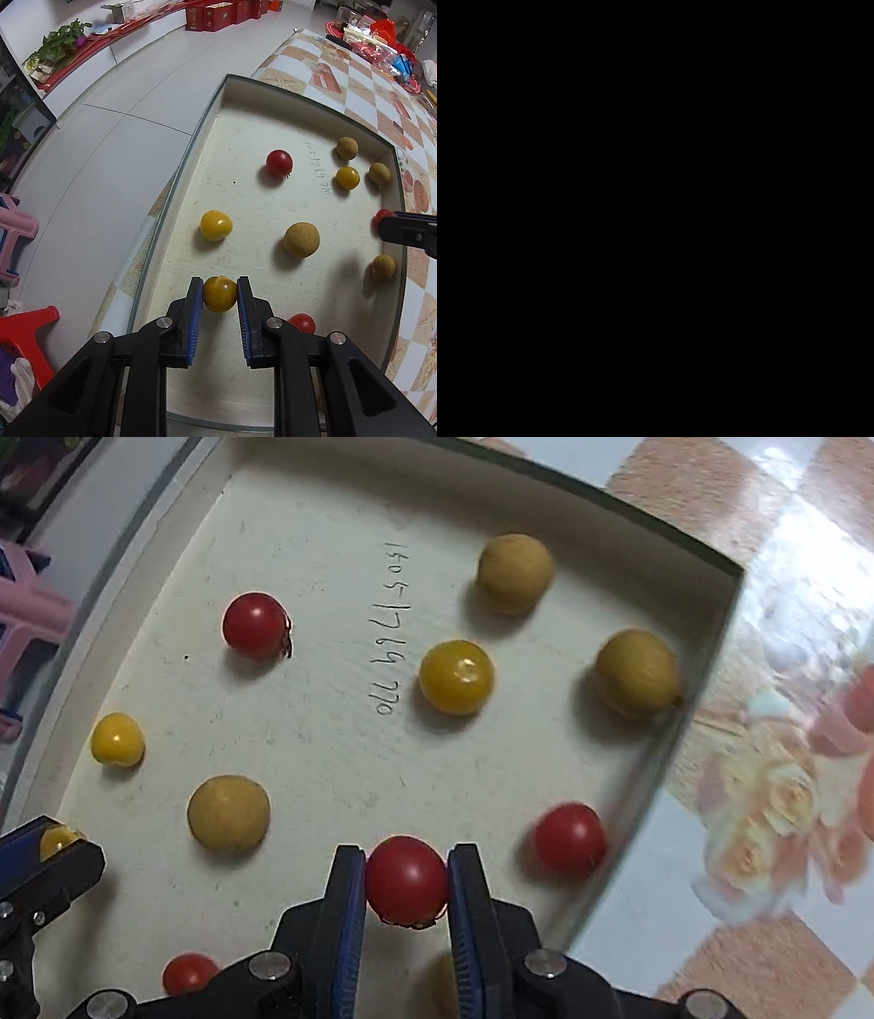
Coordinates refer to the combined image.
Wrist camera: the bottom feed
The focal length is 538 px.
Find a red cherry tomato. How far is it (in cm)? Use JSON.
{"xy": [406, 882], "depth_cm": 11.5}
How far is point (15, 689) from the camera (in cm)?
102.2
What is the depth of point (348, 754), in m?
0.179
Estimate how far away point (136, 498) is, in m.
1.043
